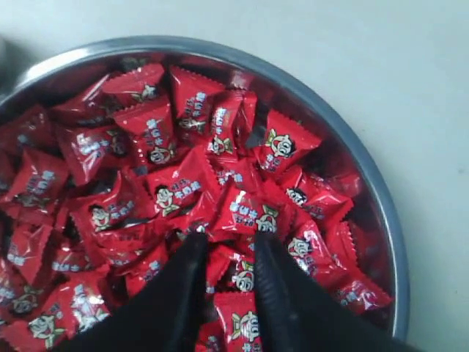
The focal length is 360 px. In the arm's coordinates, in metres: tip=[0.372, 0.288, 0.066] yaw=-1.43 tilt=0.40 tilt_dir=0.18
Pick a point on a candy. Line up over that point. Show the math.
Candy: pixel (289, 142)
Going straight down, the gripper lands at: (231, 232)
Offset right in the image: about 0.028 m
Offset up in the image: about 0.045 m
Image right, in the arm's axes = (cos(yaw), sin(yaw)) = (cos(-1.43), sin(-1.43)) = (0.140, -0.990)
Image up, in the arm's axes = (-sin(yaw), cos(yaw)) = (0.990, 0.140)
Move = offset right * image right + offset up * image up = 0.028 * (0.140, -0.990) + 0.045 * (0.990, 0.140) = (0.048, -0.021) m
Goal = tip + move = (0.372, 0.288) + (0.048, -0.021) = (0.420, 0.267) m
Length of the move = sqrt(0.048^2 + (-0.021)^2) = 0.052 m
Lined up already (within 0.02 m)? 0.052 >= 0.02, so no
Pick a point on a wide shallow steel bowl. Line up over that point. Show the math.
Wide shallow steel bowl: pixel (61, 76)
Going straight down, the gripper lands at: (231, 232)
Offset right in the image: about -0.084 m
Offset up in the image: about 0.073 m
Image right, in the arm's axes = (cos(yaw), sin(yaw)) = (cos(-1.43), sin(-1.43)) = (0.140, -0.990)
Image up, in the arm's axes = (-sin(yaw), cos(yaw)) = (0.990, 0.140)
Move = offset right * image right + offset up * image up = -0.084 * (0.140, -0.990) + 0.073 * (0.990, 0.140) = (0.061, 0.093) m
Goal = tip + move = (0.372, 0.288) + (0.061, 0.093) = (0.433, 0.381) m
Length of the move = sqrt(0.061^2 + 0.093^2) = 0.111 m
Lined up already (within 0.02 m)? 0.111 >= 0.02, so no
